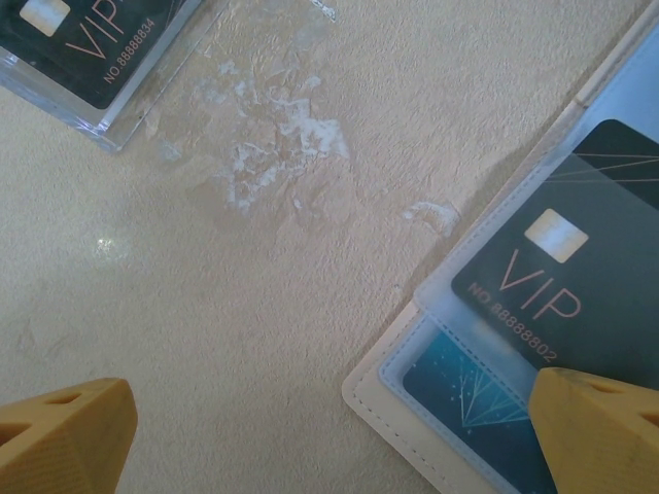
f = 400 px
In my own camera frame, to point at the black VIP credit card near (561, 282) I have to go up.
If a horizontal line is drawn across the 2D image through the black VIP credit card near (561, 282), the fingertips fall below it.
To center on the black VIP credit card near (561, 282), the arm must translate right.
